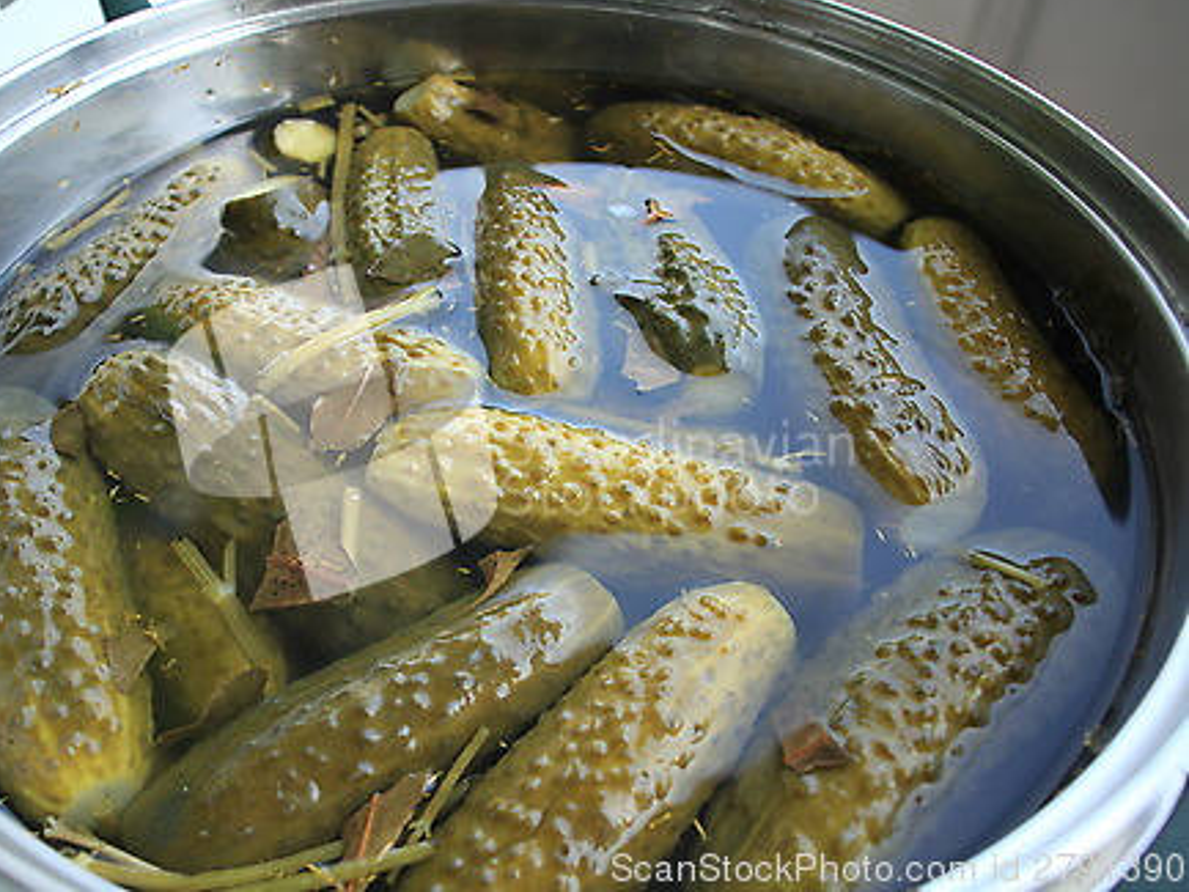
Question: What is the distance between the camera and the pickled cucumber near <372, 725>? (in centimeters) Number only.
Answer: 33.3

Question: Give me a length estimate for the pickled cucumber near <372, 725>. (in centimeters) Number only.
Answer: 10.5

